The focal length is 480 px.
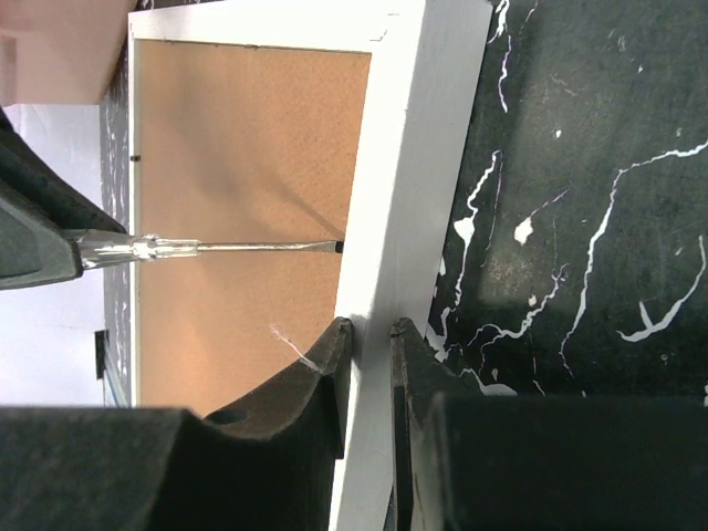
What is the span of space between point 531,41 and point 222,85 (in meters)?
0.187

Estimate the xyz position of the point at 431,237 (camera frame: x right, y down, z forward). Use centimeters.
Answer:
(2.4, -0.9, 14.6)

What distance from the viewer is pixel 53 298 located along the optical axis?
29.99 inches

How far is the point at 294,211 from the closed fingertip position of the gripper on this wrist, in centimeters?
7.5

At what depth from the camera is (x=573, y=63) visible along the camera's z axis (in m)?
0.109

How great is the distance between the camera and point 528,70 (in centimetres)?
12.0

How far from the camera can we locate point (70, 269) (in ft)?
0.568

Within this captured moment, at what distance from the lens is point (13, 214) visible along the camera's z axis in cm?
17.4

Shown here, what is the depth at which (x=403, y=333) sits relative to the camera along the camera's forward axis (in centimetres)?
12.2

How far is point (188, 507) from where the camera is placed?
0.040 m

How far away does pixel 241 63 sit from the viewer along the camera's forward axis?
9.40 inches

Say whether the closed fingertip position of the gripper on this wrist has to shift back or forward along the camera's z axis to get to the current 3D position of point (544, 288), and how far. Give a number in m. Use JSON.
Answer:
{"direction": "back", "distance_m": 0.029}

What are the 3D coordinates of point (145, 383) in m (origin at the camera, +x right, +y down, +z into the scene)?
(-0.192, 0.110, 0.461)

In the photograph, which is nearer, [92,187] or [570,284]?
[570,284]

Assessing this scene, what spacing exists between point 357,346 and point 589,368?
6.8 centimetres

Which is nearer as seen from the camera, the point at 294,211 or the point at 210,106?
the point at 294,211

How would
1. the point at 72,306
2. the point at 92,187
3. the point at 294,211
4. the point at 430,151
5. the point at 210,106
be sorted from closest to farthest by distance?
1. the point at 430,151
2. the point at 294,211
3. the point at 210,106
4. the point at 92,187
5. the point at 72,306

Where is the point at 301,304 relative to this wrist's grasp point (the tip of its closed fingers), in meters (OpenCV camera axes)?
(-0.027, -0.003, 0.055)

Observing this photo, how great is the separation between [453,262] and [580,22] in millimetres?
72

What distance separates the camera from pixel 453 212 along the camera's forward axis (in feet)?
0.477

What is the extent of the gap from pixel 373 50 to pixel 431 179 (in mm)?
40

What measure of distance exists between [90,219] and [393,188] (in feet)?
0.407

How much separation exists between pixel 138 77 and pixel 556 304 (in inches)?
15.81

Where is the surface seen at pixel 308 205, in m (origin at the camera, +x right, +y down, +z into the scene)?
(-0.018, -0.024, 0.194)

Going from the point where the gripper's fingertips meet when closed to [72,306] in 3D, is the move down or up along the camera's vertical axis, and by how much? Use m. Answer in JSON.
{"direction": "down", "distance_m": 0.046}

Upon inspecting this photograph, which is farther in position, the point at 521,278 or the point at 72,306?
the point at 72,306

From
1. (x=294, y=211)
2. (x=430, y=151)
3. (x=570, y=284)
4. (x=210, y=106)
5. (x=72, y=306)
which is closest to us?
(x=570, y=284)
